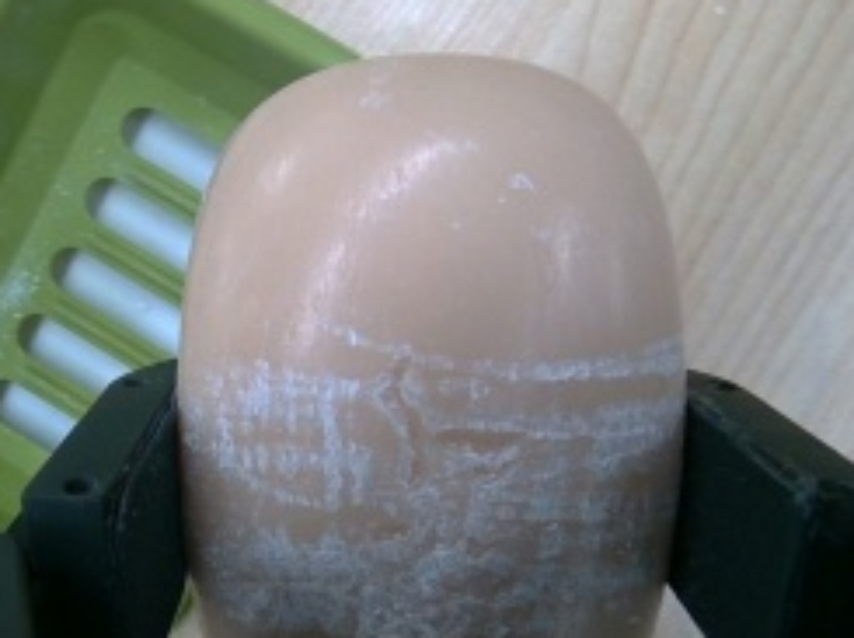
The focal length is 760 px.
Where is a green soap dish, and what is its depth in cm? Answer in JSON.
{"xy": [12, 294], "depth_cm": 16.7}
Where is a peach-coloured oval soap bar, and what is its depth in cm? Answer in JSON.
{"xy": [430, 367], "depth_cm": 6.4}
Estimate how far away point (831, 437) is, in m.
0.164
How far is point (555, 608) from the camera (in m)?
0.072
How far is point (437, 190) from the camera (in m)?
0.063
